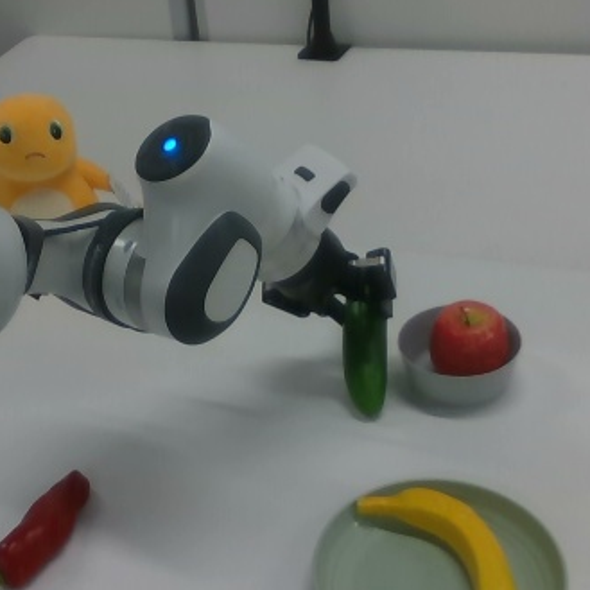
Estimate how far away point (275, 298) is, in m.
1.078
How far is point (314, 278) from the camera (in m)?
0.988
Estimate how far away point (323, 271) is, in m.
0.989
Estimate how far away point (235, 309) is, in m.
0.880
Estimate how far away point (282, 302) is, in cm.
108.3
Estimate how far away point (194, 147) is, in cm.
84.5
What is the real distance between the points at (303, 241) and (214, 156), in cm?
14.2
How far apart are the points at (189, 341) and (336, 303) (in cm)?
28.5
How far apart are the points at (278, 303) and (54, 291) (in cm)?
26.6
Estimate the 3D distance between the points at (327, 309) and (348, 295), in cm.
5.9
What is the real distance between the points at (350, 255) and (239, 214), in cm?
18.6
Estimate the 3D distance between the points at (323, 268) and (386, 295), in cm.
9.9
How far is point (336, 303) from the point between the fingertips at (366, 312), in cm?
3.3
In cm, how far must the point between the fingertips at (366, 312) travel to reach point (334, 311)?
3.6
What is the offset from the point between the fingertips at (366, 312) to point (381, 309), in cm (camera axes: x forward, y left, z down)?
-3.6, -0.8, -0.5
